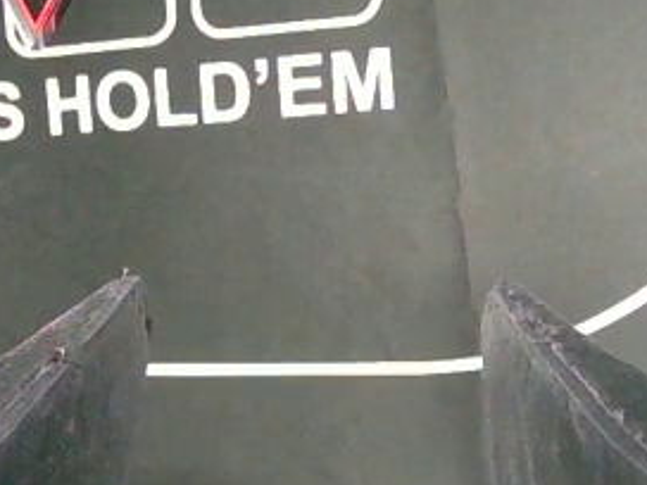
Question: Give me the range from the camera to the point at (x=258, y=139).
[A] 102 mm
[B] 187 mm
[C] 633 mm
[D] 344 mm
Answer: D

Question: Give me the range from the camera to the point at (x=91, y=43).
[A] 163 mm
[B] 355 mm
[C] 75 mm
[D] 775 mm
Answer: B

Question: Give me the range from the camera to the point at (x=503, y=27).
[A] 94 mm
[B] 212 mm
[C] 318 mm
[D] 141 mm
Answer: C

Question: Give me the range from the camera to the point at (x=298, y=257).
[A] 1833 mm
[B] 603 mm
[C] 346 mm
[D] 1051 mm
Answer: C

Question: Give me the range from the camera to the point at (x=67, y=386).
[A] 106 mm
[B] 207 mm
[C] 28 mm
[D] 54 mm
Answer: A

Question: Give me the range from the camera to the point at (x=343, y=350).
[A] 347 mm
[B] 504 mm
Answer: A

